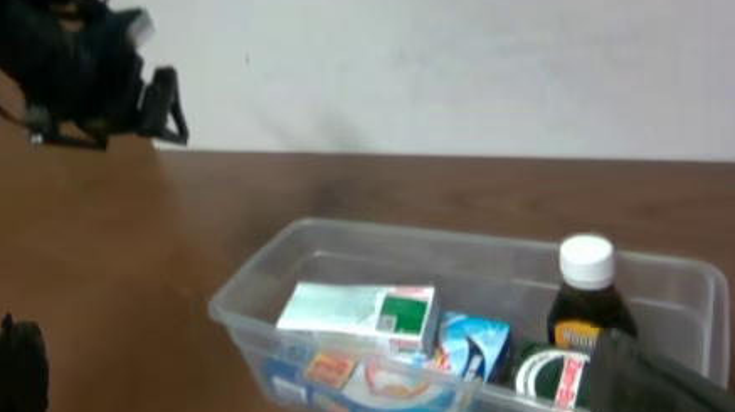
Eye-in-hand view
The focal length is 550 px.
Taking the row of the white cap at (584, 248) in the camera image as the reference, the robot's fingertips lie below it.
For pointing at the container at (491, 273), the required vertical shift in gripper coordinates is down.
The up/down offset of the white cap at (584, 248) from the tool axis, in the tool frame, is 11cm down.
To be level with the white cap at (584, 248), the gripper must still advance 21cm.
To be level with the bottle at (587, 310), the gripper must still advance 19cm.
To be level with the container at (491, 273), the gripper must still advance 26cm.
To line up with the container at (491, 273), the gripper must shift right.
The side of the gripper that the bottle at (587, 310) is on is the right.
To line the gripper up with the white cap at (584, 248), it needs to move 16cm to the right.
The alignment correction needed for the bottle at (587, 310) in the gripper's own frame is 16cm to the right and 14cm down.
